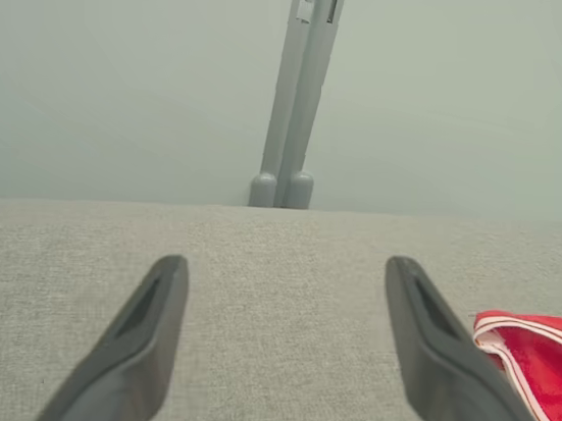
### Check whether the distance from the camera to the surface at 300,92 exceeds 100 cm. Write 1 for yes and 0 for no.
0

### Which one is closer up, the surface at 240,266 or the surface at 131,170?
surface at 240,266

### Range to the surface at 216,33, in cm? Digits only.
62.4

### Which lies at a shorter distance from the camera: the surface at 323,257 or the surface at 247,367?
surface at 247,367

### Give the depth of the surface at 366,113 relative to the camera. [cm] Digits only.
74.9

### I'd like to know the distance between the surface at 323,257 and the surface at 300,92. [cm] Digits only.
39.5

